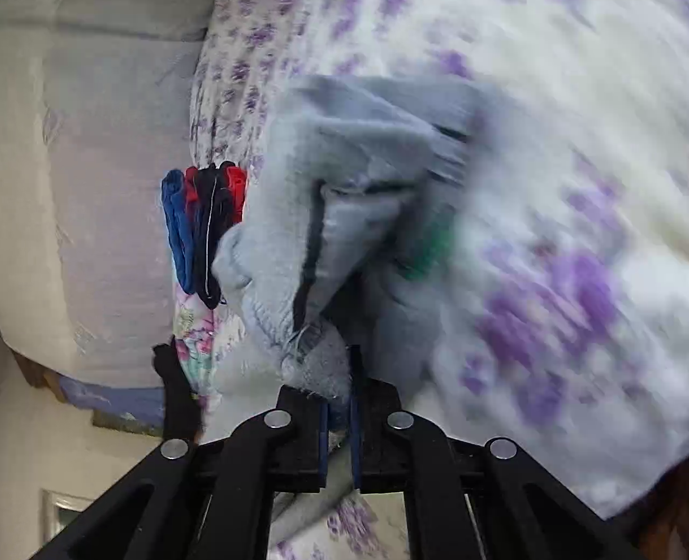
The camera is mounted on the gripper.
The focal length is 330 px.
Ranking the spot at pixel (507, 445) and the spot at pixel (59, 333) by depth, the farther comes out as the spot at pixel (59, 333).
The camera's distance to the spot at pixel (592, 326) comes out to 6.4 centimetres.
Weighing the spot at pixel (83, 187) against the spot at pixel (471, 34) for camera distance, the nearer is the spot at pixel (471, 34).
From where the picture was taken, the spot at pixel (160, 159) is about 83.4 centimetres away.
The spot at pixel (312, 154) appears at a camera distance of 8.2 centimetres.
